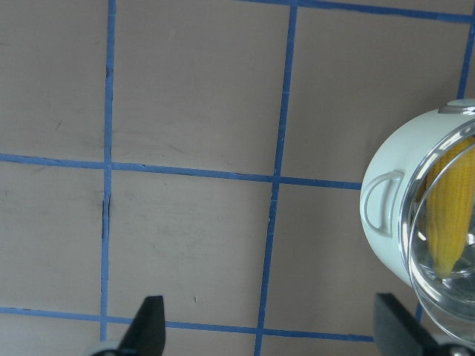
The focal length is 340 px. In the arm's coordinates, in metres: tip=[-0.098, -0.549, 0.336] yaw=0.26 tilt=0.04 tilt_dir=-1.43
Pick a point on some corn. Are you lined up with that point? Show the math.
Corn: at (449, 205)
Where the gripper would land: (249, 184)
Error right in the image: about 0.235 m
Error up in the image: about -0.012 m
Image right, in the arm's axes = (cos(yaw), sin(yaw)) = (cos(0.26), sin(0.26)) = (0.966, 0.257)
Image up, in the arm's axes = (-sin(yaw), cos(yaw)) = (-0.257, 0.966)
Move = error right * image right + error up * image up = 0.235 * (0.966, 0.257) + (-0.012) * (-0.257, 0.966) = (0.230, 0.049) m
Goal = tip + move = (-0.098, -0.549) + (0.230, 0.049) = (0.132, -0.500) m
Distance to move = sqrt(0.230^2 + 0.049^2) = 0.235 m
Lined up (within 0.02 m)? 0.235 >= 0.02, so no
